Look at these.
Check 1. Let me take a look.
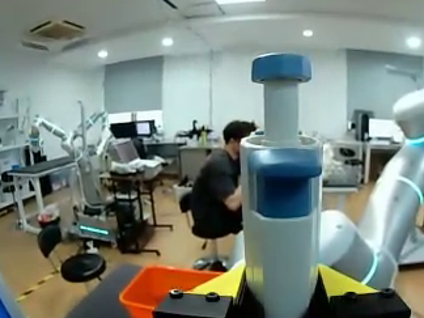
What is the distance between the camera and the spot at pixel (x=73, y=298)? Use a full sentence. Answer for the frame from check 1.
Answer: Measured from the camera, the spot at pixel (x=73, y=298) is 1.71 m away.
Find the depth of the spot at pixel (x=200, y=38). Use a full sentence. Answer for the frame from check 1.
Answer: The spot at pixel (x=200, y=38) is at a depth of 4.44 m.
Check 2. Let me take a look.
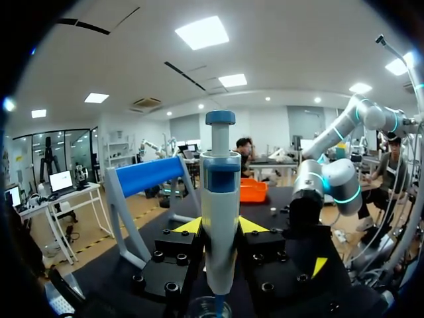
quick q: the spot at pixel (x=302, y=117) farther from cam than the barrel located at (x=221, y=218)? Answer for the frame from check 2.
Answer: yes
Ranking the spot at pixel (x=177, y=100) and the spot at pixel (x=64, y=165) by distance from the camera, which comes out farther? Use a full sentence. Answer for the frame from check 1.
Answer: Checking the spot at pixel (x=177, y=100) against the spot at pixel (x=64, y=165), the farther from the camera turns out to be the spot at pixel (x=177, y=100).
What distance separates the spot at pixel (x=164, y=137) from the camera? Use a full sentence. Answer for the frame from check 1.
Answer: The estimated depth of the spot at pixel (x=164, y=137) from the camera is 5.71 m.
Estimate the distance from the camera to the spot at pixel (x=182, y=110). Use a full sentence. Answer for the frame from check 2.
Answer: The distance from the camera to the spot at pixel (x=182, y=110) is 5.00 m.
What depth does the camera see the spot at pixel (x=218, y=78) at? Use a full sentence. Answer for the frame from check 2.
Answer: The spot at pixel (x=218, y=78) lies at roughly 2.87 m from the camera.
